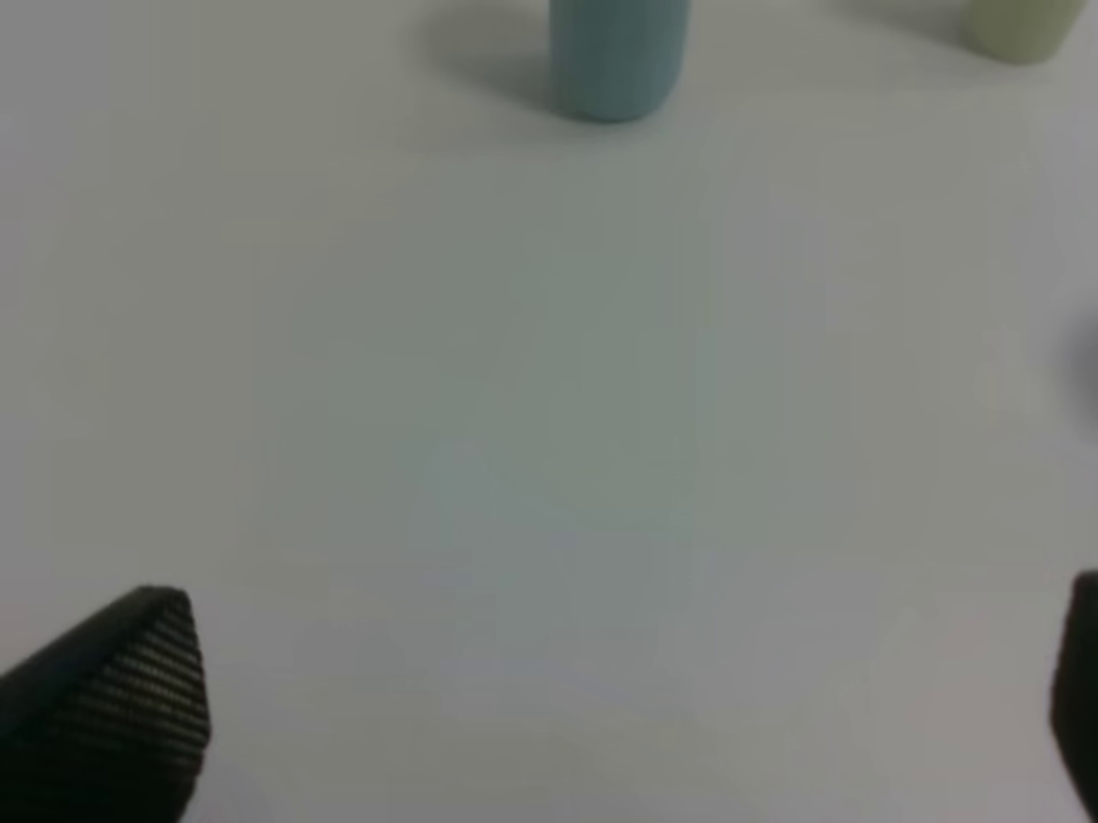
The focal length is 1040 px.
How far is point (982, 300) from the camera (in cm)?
41.1
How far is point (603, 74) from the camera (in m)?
0.453
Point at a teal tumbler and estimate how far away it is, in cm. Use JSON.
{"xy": [620, 50], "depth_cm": 44.1}
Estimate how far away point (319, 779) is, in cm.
29.6
